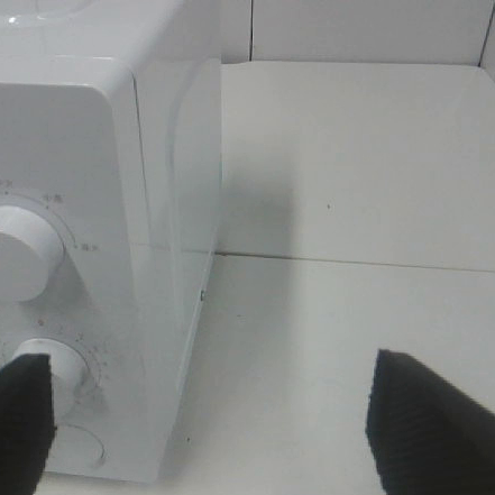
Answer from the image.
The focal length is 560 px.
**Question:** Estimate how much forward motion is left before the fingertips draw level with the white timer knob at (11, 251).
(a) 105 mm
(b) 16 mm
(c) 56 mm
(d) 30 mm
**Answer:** a

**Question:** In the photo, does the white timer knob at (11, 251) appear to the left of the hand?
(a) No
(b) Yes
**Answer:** b

